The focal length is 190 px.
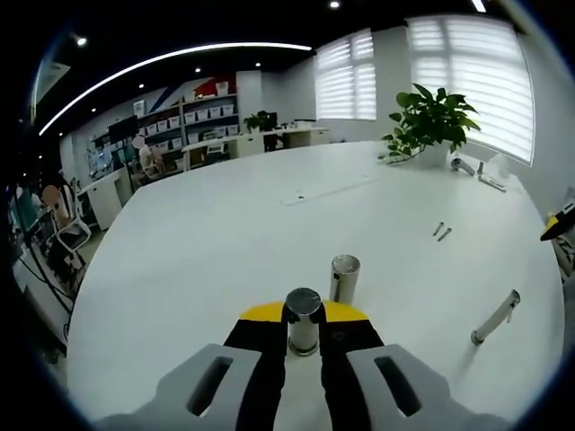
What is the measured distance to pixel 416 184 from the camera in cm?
44.1

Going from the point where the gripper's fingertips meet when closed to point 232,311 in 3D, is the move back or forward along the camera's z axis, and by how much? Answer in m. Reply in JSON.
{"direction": "forward", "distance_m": 0.044}

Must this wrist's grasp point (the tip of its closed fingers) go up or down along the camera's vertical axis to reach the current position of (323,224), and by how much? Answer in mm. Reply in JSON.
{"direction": "up", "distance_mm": 50}

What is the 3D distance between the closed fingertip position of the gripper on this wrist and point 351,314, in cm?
3.8

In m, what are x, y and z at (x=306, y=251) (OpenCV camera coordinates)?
(0.009, 0.040, 0.235)

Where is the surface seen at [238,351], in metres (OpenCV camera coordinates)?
(-0.023, 0.050, 0.056)

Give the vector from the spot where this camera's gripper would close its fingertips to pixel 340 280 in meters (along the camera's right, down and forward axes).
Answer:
(0.024, -0.018, 0.005)

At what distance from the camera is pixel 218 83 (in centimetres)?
359.6

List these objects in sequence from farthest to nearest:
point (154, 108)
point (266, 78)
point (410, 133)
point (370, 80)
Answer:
point (266, 78) > point (154, 108) > point (370, 80) > point (410, 133)

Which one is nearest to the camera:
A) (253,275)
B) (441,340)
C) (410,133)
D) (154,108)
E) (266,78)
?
(441,340)

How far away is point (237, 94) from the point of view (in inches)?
152.58

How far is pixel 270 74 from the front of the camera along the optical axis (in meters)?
4.167

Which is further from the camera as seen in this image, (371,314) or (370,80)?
(370,80)

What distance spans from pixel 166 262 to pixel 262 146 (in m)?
2.669

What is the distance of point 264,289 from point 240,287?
0.027 m

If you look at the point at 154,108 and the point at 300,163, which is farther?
the point at 154,108

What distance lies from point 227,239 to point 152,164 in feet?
12.842

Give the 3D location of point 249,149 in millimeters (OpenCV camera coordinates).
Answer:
(-725, -1006, 2539)

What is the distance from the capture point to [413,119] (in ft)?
1.851

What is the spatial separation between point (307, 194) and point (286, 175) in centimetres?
15.6

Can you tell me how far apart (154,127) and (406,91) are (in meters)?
5.080

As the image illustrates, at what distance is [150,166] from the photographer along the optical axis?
9.056 feet

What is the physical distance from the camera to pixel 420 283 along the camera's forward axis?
0.172 metres

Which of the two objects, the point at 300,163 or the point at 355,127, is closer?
the point at 300,163

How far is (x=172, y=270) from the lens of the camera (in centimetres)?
20.5

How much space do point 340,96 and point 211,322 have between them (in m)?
3.775

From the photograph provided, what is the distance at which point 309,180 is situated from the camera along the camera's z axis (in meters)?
0.473
